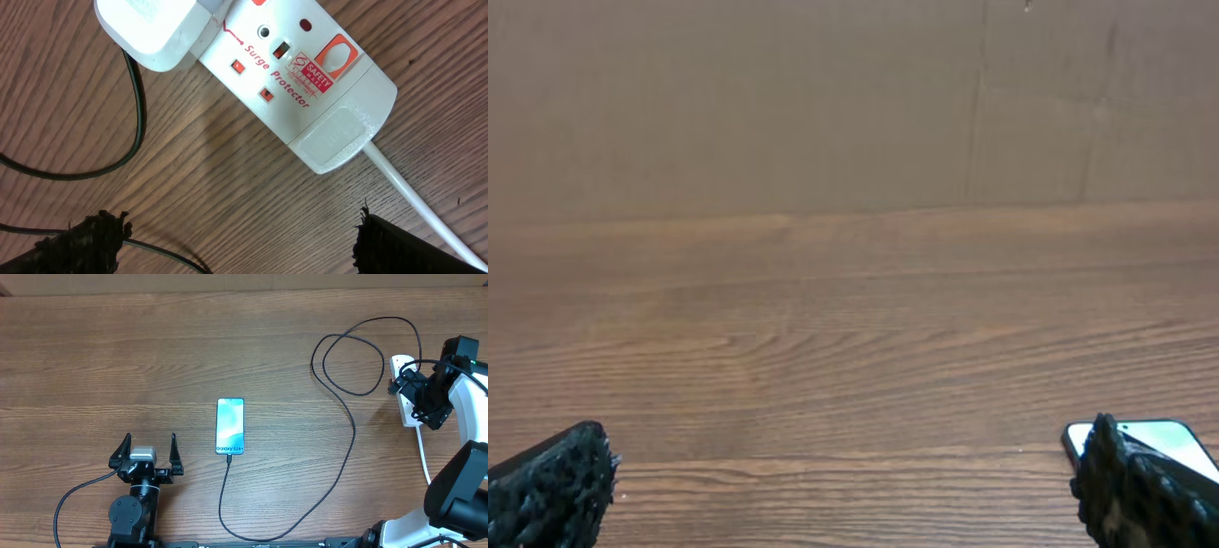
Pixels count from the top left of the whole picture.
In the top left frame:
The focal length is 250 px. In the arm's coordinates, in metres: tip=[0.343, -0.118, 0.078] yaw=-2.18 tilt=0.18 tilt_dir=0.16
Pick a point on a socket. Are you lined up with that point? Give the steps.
Socket: pixel (305, 76)
Where the gripper would land: (258, 149)
Offset right in the picture ≈ 0.025 m
Offset up in the picture ≈ 0.053 m
Picture right, in the arm's axes = (cos(yaw), sin(yaw)) = (cos(-2.18), sin(-2.18)) = (-0.572, -0.820)
Picture up, in the arm's axes = (-sin(yaw), cos(yaw)) = (0.820, -0.572)
Move = offset right × picture right + offset up × picture up = 0.025 × (-0.572, -0.820) + 0.053 × (0.820, -0.572) = (0.029, -0.051) m
Goal = tip + move = (0.343, -0.118) + (0.029, -0.051) = (0.372, -0.169) m
Distance to move = √(0.029² + (-0.051)²) = 0.059 m
Lined up (within 0.02 m)? 0.059 ≥ 0.02, so no
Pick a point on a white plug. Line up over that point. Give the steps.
White plug: pixel (155, 30)
Where the gripper would land: (258, 149)
Offset right in the picture ≈ -0.041 m
Offset up in the picture ≈ 0.073 m
Picture right, in the arm's axes = (cos(yaw), sin(yaw)) = (cos(-2.18), sin(-2.18)) = (-0.572, -0.820)
Picture up, in the arm's axes = (-sin(yaw), cos(yaw)) = (0.820, -0.572)
Move = offset right × picture right + offset up × picture up = -0.041 × (-0.572, -0.820) + 0.073 × (0.820, -0.572) = (0.083, -0.008) m
Goal = tip + move = (0.343, -0.118) + (0.083, -0.008) = (0.426, -0.126) m
Distance to move = √(0.083² + (-0.008)²) = 0.083 m
Already lined up (within 0.02 m)? 0.083 ≥ 0.02, so no
